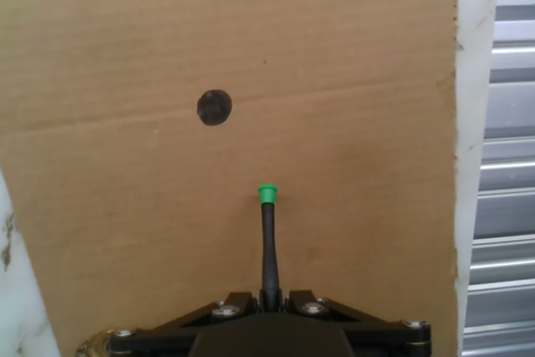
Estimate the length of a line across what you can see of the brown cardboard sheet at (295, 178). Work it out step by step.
True size ≈ 29.3 cm
Opposite edges: (5, 178), (453, 178)
Apparent size = 453 - 5 = 448 px
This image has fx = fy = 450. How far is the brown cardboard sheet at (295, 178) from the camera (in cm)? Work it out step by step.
Distance from the camera = focal length * true size / apparent size = 450 * 29.3 / 448 = 29.4 cm
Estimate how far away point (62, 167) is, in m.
0.279
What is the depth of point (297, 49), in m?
0.273
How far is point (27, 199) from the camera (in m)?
0.283
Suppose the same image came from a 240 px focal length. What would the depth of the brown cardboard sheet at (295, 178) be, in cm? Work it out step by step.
Distance from the camera = focal length * true size / apparent size = 240 * 29.3 / 448 = 15.7 cm
